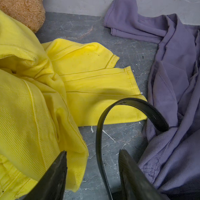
### How long is a straight line from the fingertips to the belt at (132, 103), in inches?
7.1

